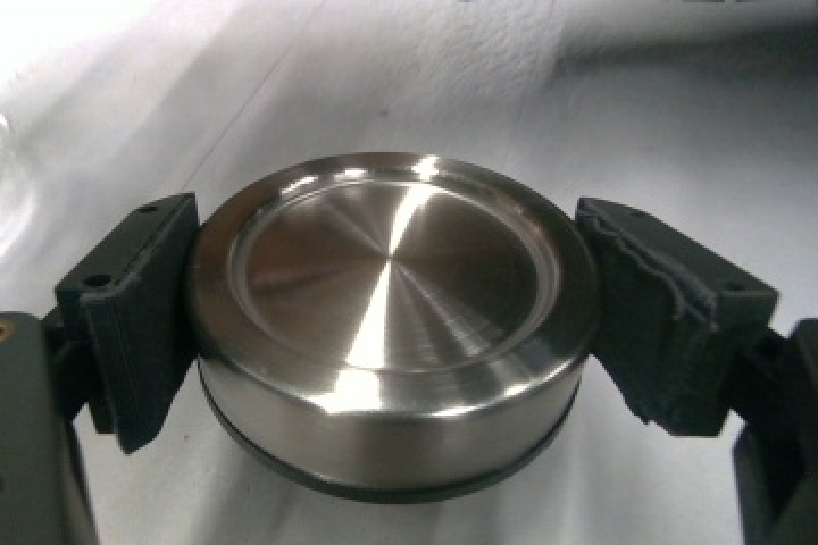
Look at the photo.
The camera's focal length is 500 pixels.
Could a parallel gripper set to 4 inches close around the round steel lid?
Options: Yes | No
Yes
So how far away from us is the round steel lid in this picture?
Options: 3.3 inches | 0.9 inches | 1.8 inches
3.3 inches
